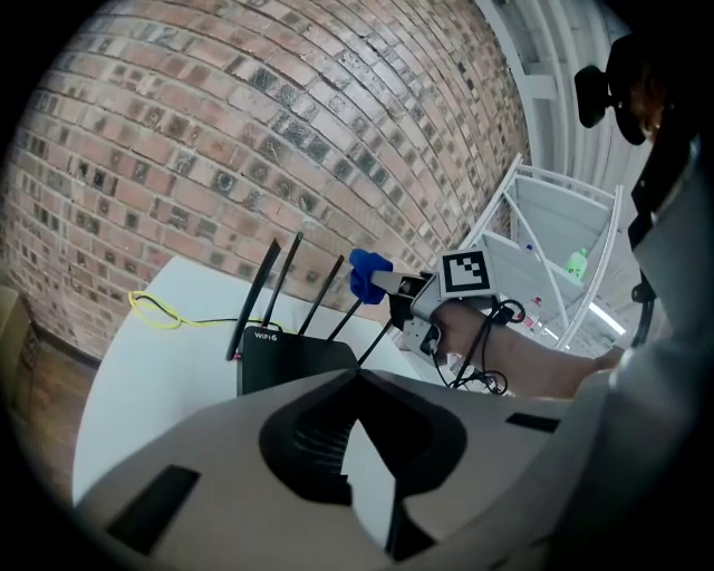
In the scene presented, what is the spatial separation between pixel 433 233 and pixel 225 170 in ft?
2.44

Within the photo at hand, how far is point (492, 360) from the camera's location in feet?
0.51

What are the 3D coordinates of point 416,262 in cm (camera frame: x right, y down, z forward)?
(27.4, -9.0, 72.2)

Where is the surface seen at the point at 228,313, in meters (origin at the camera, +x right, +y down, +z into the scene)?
(-0.271, 0.067, 0.306)

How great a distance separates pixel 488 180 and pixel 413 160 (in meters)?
0.56

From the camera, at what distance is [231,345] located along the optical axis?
0.21m

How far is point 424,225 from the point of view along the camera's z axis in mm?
628

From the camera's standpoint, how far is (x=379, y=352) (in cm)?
58.3

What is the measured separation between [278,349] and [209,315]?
0.16m

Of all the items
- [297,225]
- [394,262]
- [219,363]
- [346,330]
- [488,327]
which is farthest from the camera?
[394,262]

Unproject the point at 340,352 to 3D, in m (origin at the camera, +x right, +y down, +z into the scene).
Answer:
(-0.034, 0.165, 0.373)

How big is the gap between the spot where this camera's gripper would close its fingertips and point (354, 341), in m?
0.46

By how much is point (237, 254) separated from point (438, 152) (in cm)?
73.5

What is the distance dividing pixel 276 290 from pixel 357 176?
372 mm

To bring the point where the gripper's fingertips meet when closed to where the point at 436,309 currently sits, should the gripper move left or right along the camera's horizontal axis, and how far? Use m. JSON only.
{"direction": "right", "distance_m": 0.093}

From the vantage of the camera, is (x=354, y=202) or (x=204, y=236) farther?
(x=354, y=202)

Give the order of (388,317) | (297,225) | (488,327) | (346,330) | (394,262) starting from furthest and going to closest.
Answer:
(388,317) > (394,262) > (346,330) > (297,225) > (488,327)

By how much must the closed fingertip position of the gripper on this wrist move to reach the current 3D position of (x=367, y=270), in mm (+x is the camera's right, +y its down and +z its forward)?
(14, -75, 189)

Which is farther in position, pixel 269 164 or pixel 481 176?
pixel 481 176

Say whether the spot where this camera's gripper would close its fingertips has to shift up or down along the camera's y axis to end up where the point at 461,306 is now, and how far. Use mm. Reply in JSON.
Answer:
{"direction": "up", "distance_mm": 24}

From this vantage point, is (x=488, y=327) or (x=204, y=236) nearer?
(x=488, y=327)

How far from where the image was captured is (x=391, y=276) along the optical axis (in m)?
0.26

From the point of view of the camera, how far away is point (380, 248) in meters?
0.59

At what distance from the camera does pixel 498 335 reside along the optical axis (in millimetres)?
161

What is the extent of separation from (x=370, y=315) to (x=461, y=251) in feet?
2.02

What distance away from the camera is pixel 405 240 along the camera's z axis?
24.56 inches

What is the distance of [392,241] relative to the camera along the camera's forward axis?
0.60 m
